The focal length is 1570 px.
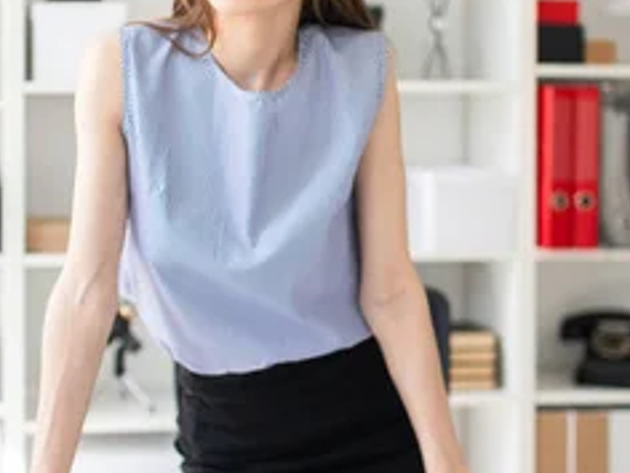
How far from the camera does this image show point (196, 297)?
206 cm

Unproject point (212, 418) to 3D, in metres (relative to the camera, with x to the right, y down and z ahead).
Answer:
(-0.14, 0.25, 2.20)

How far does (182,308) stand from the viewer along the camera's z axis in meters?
2.08

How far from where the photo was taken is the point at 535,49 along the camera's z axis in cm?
372

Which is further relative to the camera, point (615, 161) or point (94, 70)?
point (615, 161)

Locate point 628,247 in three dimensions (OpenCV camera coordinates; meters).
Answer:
(0.74, 0.03, 3.81)

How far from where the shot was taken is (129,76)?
1.95 m

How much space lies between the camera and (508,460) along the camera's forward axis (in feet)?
12.3

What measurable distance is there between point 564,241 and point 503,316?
226 mm

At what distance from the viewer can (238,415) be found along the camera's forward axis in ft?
7.14

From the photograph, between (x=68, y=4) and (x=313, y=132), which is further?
(x=68, y=4)

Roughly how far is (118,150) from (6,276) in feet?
5.27

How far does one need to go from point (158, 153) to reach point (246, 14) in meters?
0.20

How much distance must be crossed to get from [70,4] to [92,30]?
0.25 ft

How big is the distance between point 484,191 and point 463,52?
0.49 metres

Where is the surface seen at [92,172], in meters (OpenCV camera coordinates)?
(-0.28, -0.08, 1.94)

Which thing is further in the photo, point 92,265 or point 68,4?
point 68,4

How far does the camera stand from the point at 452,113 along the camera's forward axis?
4.04m

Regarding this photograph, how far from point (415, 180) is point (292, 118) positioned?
168 cm

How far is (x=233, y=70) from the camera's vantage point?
2.02 metres

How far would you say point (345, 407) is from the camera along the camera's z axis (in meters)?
2.19
